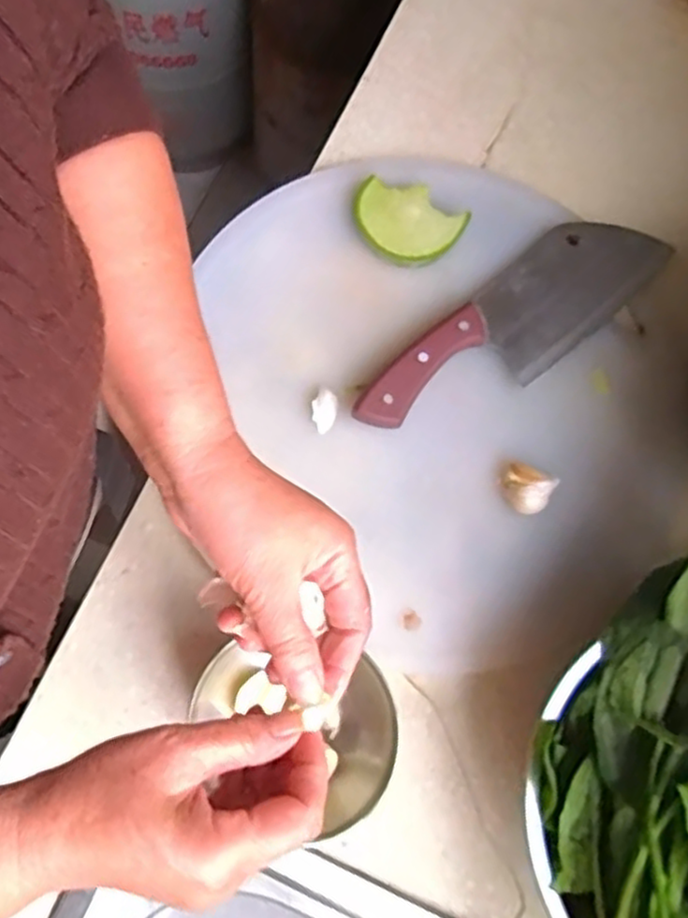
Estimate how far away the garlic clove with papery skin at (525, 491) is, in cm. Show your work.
Edge pixels: (499, 474), (550, 498)
Actual span ≈ 3.9 cm
Span in the image = sqrt((550 - 499)^2 + (498 - 474)^2) = 56 px
Focal length ≈ 710 px
Depth = focal length * actual span / span in the image = 710 * 3.9 / 56 = 49.4 cm
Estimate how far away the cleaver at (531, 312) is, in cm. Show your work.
Edge pixels: (394, 428), (634, 229)
Actual span ≈ 22.4 cm
Span in the image = sqrt((634 - 394)^2 + (428 - 229)^2) = 312 px
Depth = focal length * actual span / span in the image = 710 * 22.4 / 312 = 51.0 cm
